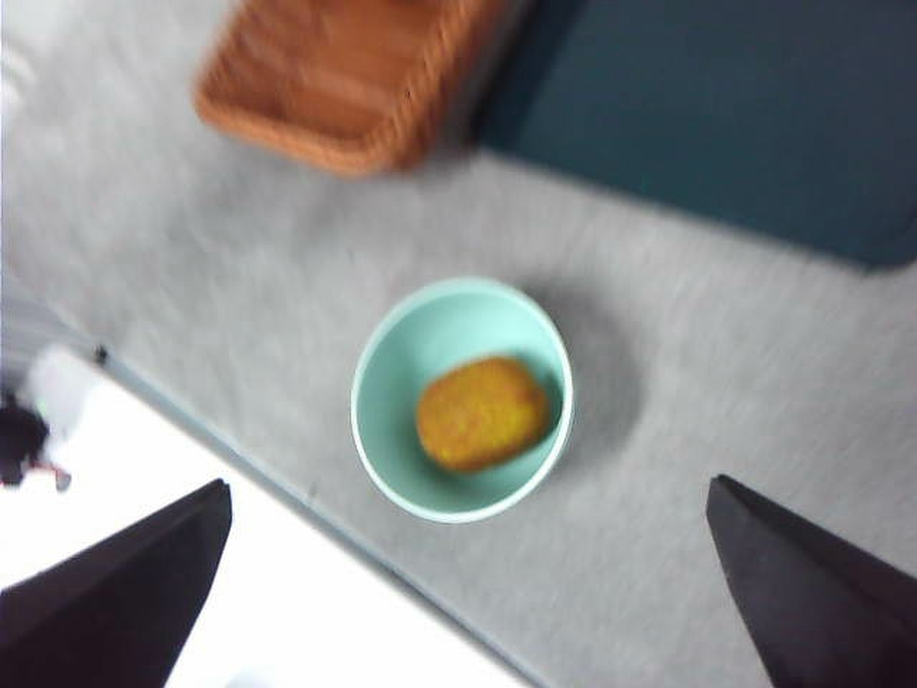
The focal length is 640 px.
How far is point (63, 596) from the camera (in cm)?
8.0
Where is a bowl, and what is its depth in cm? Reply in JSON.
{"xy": [430, 337], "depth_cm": 36.1}
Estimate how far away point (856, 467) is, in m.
0.291
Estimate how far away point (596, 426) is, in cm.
34.2
